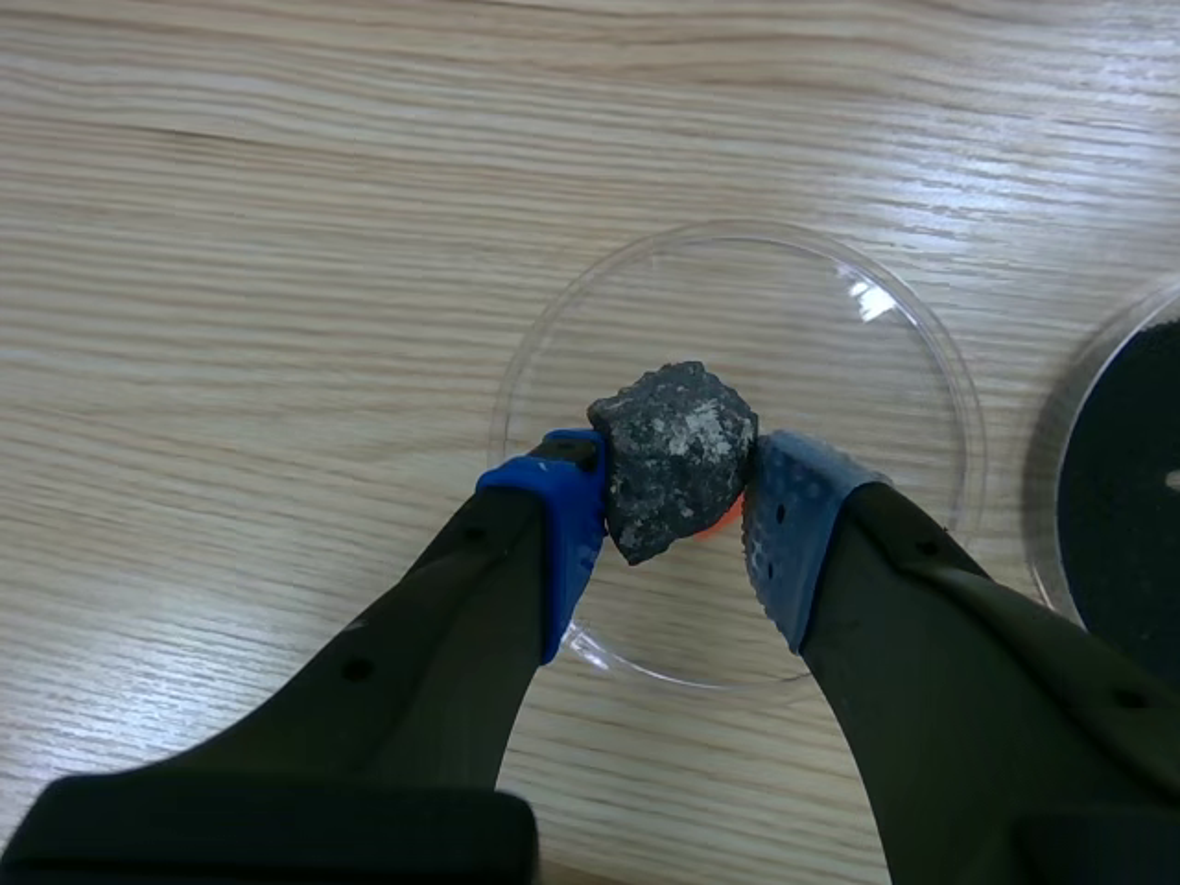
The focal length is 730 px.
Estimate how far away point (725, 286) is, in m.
0.14
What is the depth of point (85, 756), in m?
0.17
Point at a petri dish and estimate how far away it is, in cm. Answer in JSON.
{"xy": [825, 342], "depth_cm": 14.1}
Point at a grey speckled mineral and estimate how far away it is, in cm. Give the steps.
Position in the image: (677, 428)
Edge pixels: (608, 487), (751, 411)
Span in pixels = √((751 − 608)² + (487 − 411)²) = 162 px
Actual span ≈ 2.8 cm
Distance from the camera = focal length × actual span ÷ span in pixels = 730 × 2.8 ÷ 162 = 12.6 cm
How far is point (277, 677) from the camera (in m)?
0.16
